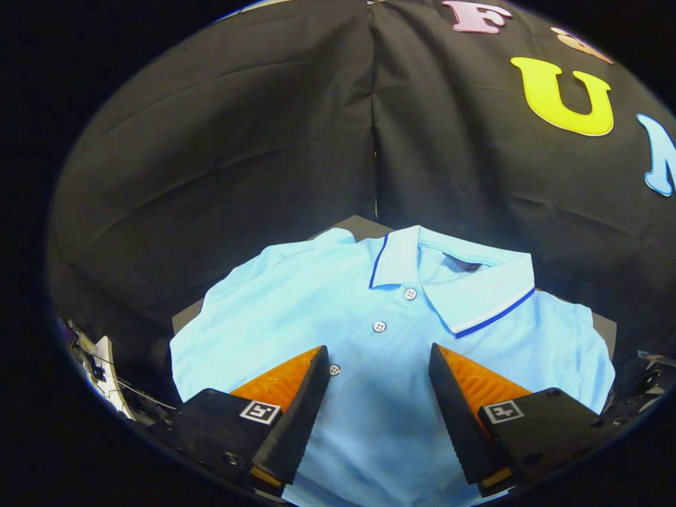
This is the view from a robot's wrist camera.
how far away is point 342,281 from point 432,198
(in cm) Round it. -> The distance is about 69 cm.
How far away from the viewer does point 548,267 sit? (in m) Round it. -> Looks like 0.50 m.
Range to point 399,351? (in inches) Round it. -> 5 in or so.
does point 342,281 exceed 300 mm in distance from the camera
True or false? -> false
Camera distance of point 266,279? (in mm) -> It's roughly 237 mm from the lens.
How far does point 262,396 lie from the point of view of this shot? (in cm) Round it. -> Depth: 8 cm.
